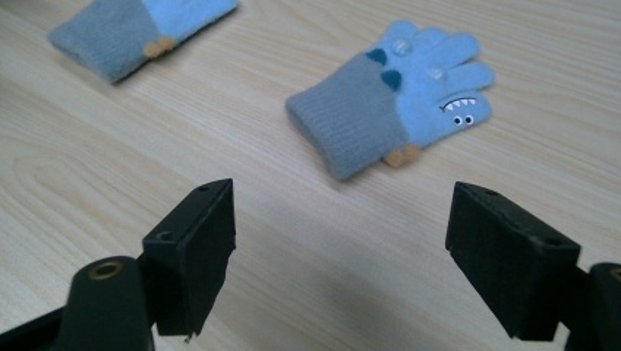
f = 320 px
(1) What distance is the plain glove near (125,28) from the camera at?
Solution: ~0.20 meters.
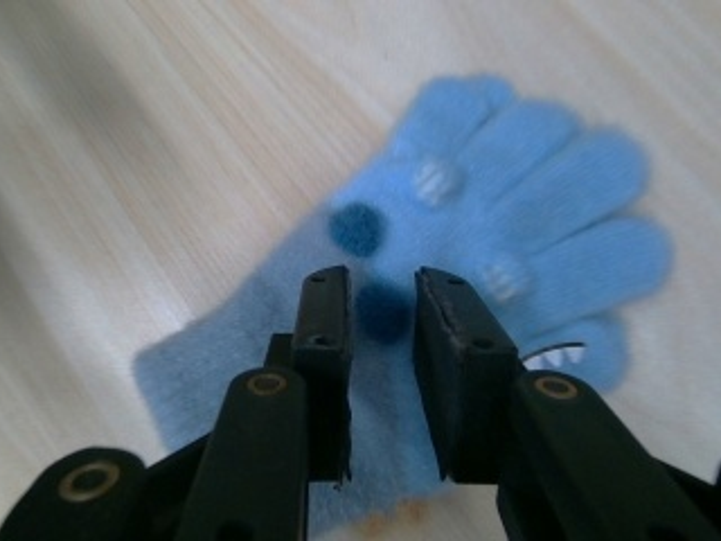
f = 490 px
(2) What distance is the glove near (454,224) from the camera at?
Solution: ~0.11 meters.
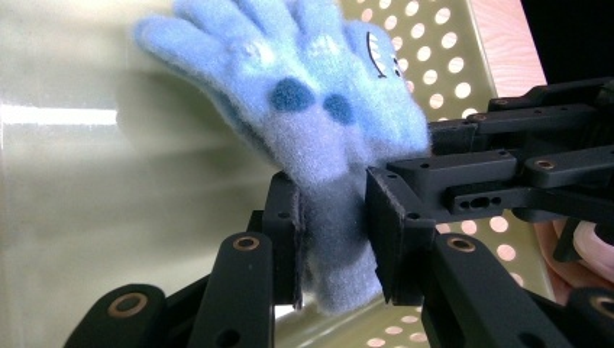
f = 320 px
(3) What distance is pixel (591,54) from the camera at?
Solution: ~0.58 meters.
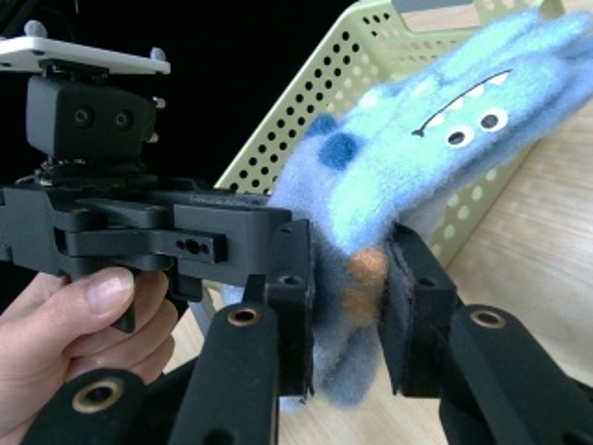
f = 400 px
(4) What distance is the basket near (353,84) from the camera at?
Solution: ~0.40 meters.
